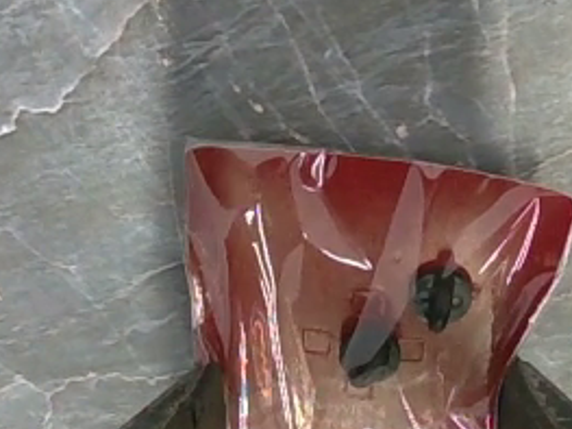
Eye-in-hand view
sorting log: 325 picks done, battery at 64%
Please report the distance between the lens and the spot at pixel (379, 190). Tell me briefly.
Estimated at 5.2 in.

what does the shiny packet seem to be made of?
it looks like it's made of thin, glossy plastic film.

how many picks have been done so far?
325 picks

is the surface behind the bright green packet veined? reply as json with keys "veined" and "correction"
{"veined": true, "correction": "the packet is red, not bright green"}

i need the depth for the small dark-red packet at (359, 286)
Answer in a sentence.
The camera is 5.5 in from the small dark-red packet at (359, 286).

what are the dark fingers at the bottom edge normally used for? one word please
gripping

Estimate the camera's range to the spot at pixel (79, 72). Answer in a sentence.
It's roughly 5.2 in from the lens.

